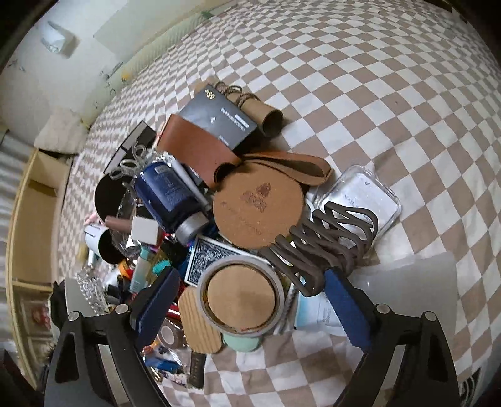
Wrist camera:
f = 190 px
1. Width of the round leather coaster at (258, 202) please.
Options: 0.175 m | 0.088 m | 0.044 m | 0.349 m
0.088 m
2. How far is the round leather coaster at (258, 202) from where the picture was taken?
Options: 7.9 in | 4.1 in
7.9 in
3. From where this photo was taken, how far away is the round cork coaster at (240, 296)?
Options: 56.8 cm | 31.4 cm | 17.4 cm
17.4 cm
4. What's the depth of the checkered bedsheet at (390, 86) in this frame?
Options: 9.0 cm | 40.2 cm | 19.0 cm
19.0 cm
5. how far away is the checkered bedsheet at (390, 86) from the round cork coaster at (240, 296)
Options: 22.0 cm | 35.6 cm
35.6 cm
